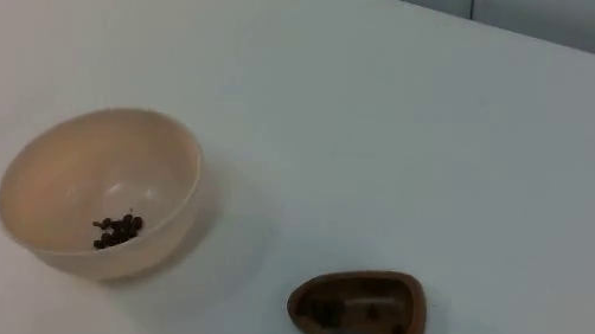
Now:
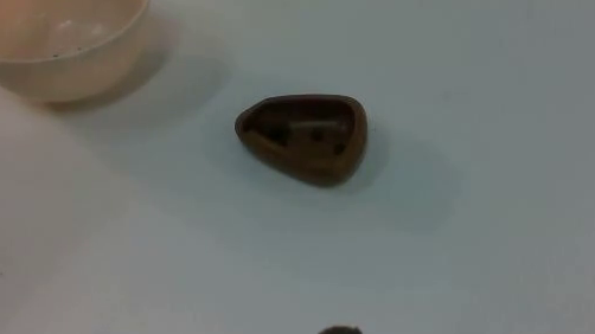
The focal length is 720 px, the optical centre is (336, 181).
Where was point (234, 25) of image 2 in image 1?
[284, 178]
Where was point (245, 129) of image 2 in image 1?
[298, 313]
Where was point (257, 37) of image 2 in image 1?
[308, 192]
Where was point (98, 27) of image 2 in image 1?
[150, 187]
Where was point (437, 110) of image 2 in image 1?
[499, 279]
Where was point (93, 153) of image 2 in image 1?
out of view
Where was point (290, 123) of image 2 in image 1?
[345, 300]
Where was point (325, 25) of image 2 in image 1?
[377, 176]
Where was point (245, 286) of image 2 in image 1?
out of view
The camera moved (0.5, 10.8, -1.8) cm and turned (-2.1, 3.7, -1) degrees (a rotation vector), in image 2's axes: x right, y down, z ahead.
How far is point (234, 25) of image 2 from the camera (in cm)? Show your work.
In image 1: (284, 178)
Lens distortion: small
With the camera's turn undone = (284, 178) rotated by (2.1, -3.7, 1) degrees = (237, 150)
Parallax in y = 150 - 25 = 125 px
Pixels from centre = 150 - 181 = -31 px
Depth = (focal length × move down - pixels from centre × move ahead) / parallax = (720 × 10.8 - (-31) × (-1.8)) / 125 = (7776 - 55.8) / 125 = 7720.2 / 125 = 61.8 cm
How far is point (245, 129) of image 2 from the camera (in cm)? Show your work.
In image 1: (298, 313)
Lens distortion: small
With the camera's turn undone = (298, 313) rotated by (2.1, -3.7, 1) degrees = (249, 285)
Parallax in y = 285 - 129 = 156 px
Pixels from centre = 285 - 181 = 104 px
Depth = (focal length × move down - pixels from centre × move ahead) / parallax = (720 × 10.8 - 104 × (-1.8)) / 156 = (7776 - (-187.2)) / 156 = 7963.2 / 156 = 51.0 cm
